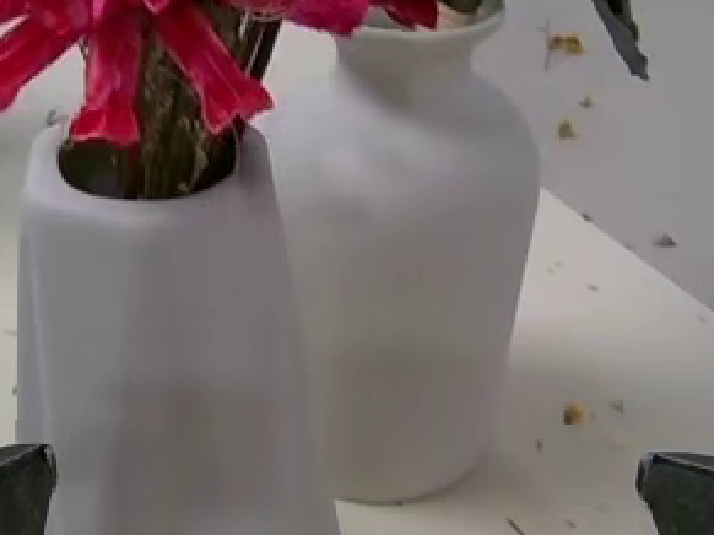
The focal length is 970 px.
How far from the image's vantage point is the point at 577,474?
30.0 cm

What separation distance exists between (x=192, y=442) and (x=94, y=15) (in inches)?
3.08

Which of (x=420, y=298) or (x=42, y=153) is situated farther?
(x=420, y=298)

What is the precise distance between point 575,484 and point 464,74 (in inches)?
5.19

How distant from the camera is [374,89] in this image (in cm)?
23.5

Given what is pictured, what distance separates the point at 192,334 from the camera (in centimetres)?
15.5

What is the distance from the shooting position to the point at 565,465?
0.30m

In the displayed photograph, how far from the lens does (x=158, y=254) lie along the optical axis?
14.9 centimetres

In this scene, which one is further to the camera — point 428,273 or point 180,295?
point 428,273

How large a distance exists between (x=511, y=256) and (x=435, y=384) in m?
0.04

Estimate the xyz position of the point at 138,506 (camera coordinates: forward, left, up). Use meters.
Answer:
(0.169, 0.039, -0.043)

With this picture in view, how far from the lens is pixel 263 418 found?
169 millimetres

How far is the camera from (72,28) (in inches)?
4.45

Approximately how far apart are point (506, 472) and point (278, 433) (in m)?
0.14

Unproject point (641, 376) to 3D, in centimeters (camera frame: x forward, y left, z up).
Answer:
(34.2, -9.8, -3.8)

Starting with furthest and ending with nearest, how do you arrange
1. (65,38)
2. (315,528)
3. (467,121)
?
(467,121), (315,528), (65,38)

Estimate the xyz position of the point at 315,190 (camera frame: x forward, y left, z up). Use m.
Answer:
(0.240, 0.010, 0.018)

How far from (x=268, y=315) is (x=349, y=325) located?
0.288 ft

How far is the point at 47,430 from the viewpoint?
16.8cm

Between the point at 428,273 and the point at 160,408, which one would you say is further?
the point at 428,273

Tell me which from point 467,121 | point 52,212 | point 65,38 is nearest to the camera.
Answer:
point 65,38

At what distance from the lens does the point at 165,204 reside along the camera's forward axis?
0.15 meters
